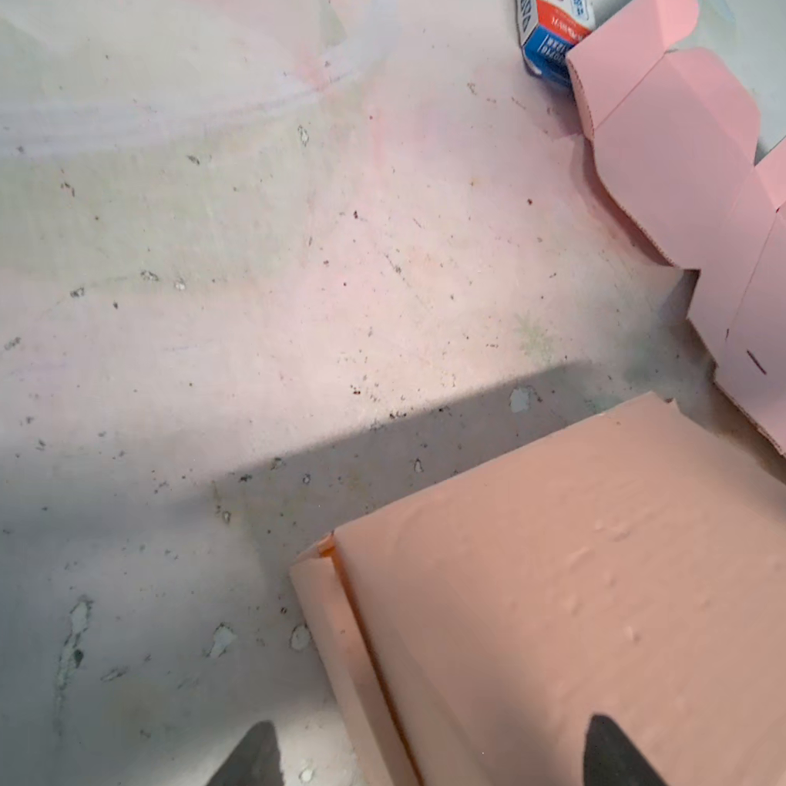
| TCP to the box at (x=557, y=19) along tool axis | 30 centimetres. |
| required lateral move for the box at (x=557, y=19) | Right. |
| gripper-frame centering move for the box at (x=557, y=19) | Right 8 centimetres, up 16 centimetres. |
